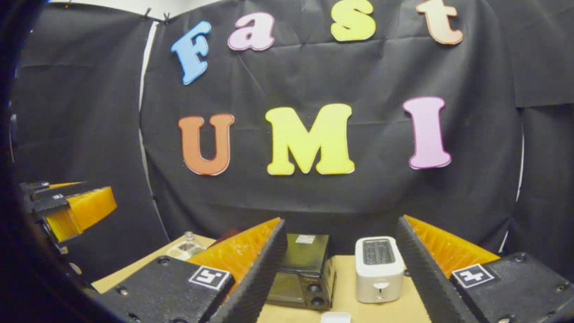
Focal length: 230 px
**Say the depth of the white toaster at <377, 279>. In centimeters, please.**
43.2 centimeters

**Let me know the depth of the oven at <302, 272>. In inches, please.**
18.0 inches

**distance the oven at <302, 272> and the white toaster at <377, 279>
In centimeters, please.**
17.8 centimeters

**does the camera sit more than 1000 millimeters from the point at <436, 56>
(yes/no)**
no

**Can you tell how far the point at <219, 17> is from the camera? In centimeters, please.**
90.4 centimeters

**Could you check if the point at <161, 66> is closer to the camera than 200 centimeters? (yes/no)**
yes

